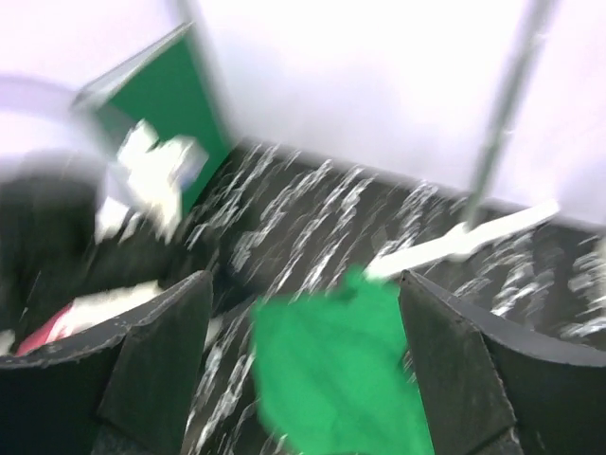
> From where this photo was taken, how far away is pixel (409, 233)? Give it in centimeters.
~73.4 centimeters
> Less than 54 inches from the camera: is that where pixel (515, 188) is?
yes
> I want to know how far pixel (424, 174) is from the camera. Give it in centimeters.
~80.9 centimeters
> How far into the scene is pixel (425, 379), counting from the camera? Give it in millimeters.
~113 millimeters
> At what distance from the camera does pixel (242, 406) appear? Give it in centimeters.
~56.8 centimeters
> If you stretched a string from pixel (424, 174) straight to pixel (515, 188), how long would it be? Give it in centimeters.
~17.9 centimeters
